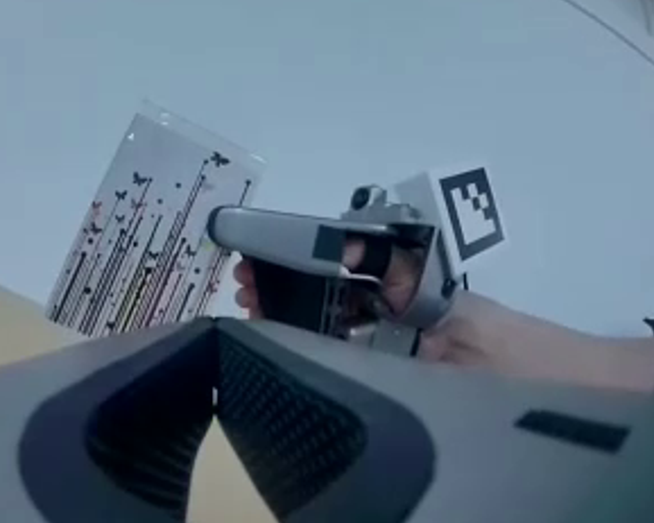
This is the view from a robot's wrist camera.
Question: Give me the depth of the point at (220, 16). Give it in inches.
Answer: Estimated at 25.5 in.

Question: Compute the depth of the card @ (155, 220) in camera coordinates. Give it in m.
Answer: Around 0.179 m.

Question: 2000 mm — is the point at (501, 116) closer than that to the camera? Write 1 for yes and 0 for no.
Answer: 1

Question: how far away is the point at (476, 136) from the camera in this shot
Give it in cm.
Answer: Roughly 88.7 cm from the viewpoint.

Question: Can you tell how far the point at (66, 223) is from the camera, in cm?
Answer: Depth: 65.7 cm.

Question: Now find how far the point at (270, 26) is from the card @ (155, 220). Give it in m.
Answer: Somewhere around 0.739 m.

